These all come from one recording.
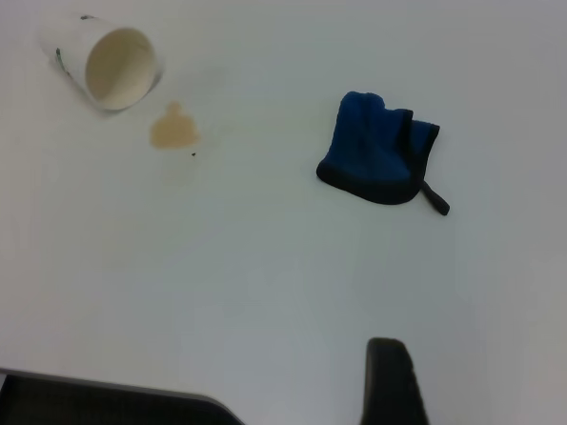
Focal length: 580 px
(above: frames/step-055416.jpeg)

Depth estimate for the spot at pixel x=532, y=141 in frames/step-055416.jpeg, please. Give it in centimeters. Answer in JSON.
{"estimate_cm": 60.0}

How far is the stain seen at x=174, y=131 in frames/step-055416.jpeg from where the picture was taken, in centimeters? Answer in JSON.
{"estimate_cm": 62.0}

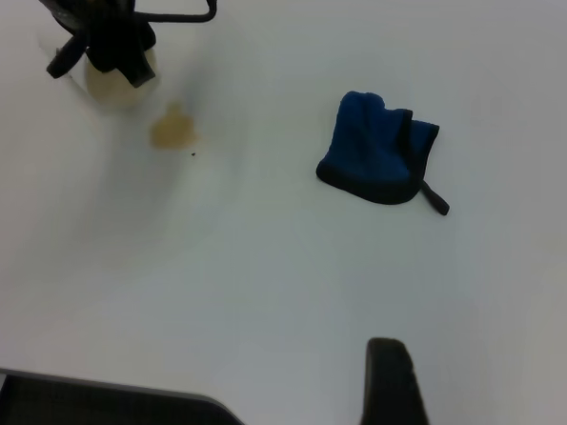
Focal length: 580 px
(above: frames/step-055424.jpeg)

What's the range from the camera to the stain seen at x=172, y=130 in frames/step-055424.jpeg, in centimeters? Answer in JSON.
{"estimate_cm": 62.1}

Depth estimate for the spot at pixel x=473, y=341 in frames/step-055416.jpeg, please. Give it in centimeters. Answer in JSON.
{"estimate_cm": 48.6}

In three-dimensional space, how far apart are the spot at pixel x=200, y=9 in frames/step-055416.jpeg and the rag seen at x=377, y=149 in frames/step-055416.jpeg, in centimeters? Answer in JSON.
{"estimate_cm": 31.1}

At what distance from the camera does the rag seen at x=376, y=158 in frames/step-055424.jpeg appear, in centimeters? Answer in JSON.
{"estimate_cm": 57.2}

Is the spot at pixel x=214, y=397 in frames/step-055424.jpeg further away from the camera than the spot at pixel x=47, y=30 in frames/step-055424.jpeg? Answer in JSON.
{"estimate": false}

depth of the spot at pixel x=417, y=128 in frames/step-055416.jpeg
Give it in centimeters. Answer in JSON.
{"estimate_cm": 59.0}

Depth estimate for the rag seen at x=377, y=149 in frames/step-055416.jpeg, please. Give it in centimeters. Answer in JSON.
{"estimate_cm": 57.9}

